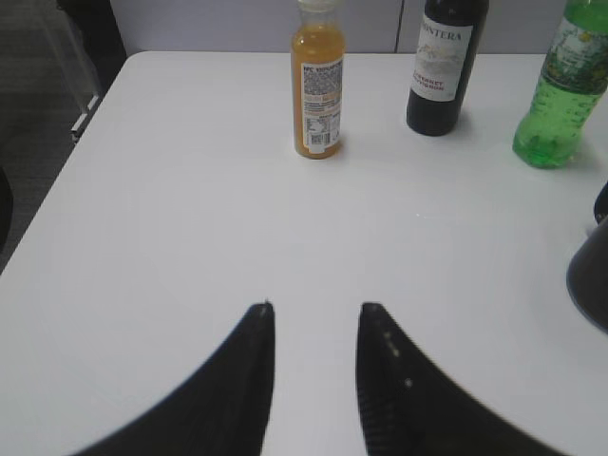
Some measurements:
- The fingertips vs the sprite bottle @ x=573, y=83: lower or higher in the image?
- Lower.
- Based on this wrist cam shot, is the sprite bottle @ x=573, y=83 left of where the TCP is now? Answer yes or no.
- no
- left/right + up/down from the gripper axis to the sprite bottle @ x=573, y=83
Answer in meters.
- 0.227 m to the right, then 0.037 m up.
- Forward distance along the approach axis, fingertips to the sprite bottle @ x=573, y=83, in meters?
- Approx. 0.322 m.
